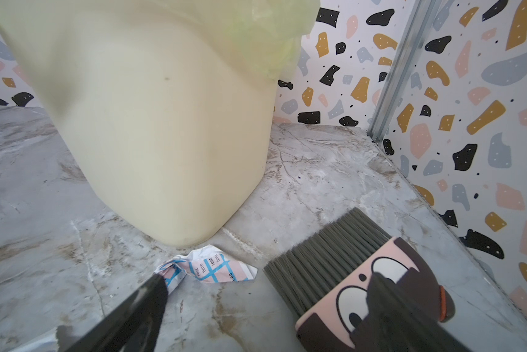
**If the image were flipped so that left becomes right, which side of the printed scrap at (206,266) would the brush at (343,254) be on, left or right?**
left

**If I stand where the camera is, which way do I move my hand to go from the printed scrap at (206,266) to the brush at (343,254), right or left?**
right

